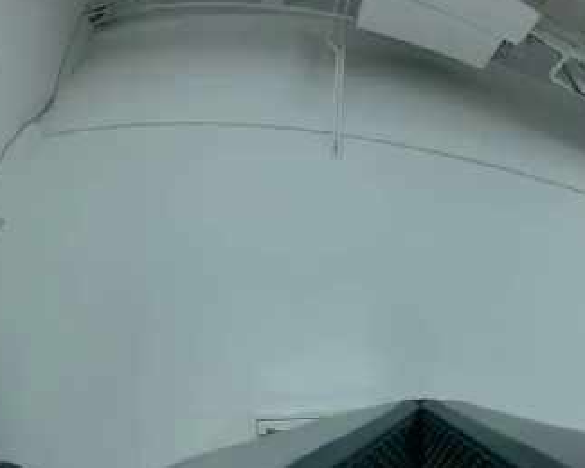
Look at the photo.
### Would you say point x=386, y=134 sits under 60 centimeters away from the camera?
nope

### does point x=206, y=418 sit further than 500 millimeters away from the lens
yep

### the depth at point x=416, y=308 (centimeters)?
Point x=416, y=308 sits about 89.1 centimeters away.

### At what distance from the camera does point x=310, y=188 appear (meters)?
It's about 1.127 meters away.

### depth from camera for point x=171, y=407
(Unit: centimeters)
It's 81.8 centimeters away.

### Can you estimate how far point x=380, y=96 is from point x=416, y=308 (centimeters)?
They're about 115.3 centimeters apart.

